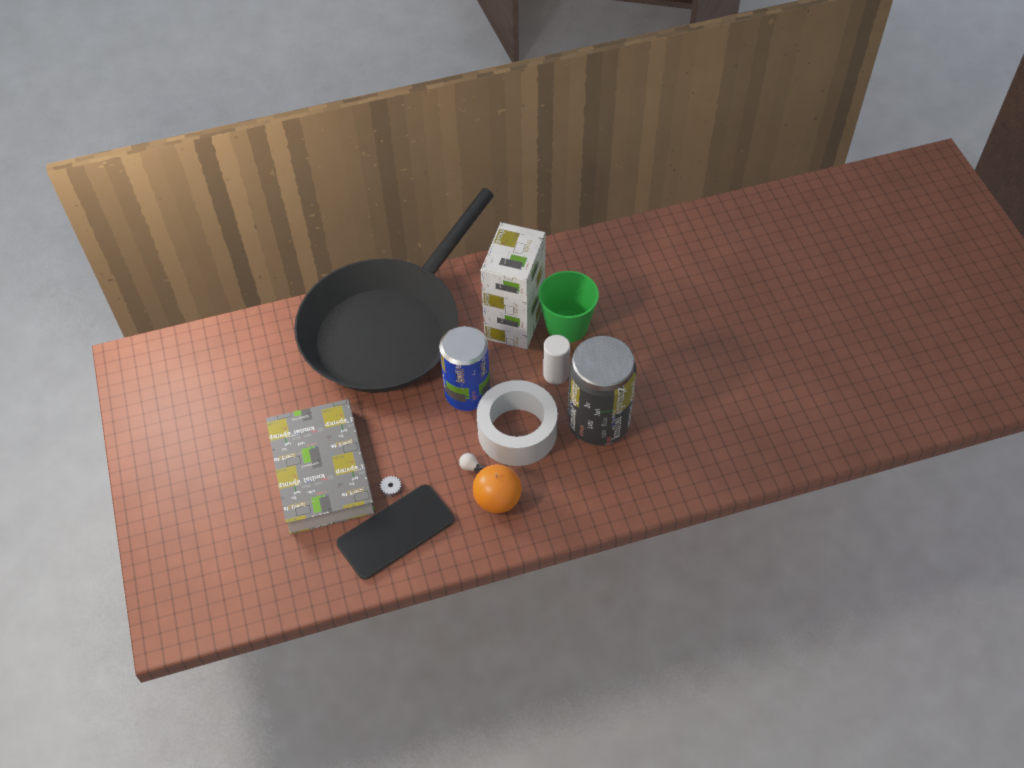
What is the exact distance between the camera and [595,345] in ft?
5.291

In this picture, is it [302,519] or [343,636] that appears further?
[343,636]

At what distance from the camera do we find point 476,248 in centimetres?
232.0

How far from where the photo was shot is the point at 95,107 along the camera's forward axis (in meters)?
2.986

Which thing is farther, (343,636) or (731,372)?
(343,636)

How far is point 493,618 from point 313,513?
69.0 centimetres

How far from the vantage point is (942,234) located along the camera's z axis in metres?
1.909

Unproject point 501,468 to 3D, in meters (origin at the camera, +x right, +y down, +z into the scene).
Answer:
(-0.014, 0.113, 1.615)

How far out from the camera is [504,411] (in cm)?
173.1

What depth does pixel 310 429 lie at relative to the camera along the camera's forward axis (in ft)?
5.524

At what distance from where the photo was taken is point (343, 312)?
1.835 m

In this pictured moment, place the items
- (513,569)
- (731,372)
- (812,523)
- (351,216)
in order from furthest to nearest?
(812,523) → (351,216) → (731,372) → (513,569)

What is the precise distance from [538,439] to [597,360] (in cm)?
14.1

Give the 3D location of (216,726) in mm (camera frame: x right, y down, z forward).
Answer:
(-513, 594, 2102)

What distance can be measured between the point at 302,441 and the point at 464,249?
2.456 ft

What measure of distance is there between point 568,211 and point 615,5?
1098 mm

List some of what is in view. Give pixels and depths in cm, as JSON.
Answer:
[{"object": "bulb", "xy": [470, 463], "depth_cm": 166.2}, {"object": "cup", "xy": [568, 301], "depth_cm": 181.7}]

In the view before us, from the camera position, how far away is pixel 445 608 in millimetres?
2220
